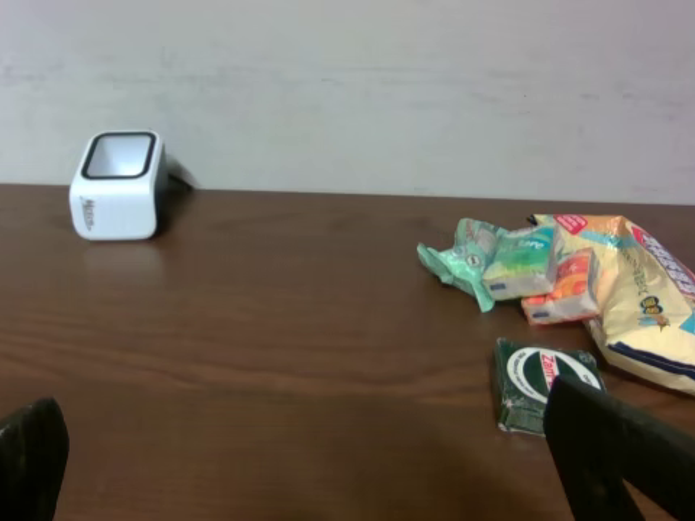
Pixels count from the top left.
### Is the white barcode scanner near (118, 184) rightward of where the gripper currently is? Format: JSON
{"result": false}

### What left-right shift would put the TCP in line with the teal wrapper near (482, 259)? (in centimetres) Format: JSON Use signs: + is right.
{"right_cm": 16.6}

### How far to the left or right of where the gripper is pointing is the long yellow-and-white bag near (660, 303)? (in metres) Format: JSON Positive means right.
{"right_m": 0.253}

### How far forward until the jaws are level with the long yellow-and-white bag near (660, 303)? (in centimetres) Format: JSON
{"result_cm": 21.1}

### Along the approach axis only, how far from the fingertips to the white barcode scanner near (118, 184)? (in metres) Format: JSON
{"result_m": 0.395}

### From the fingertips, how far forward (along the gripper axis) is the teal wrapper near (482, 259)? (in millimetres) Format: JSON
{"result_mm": 309}

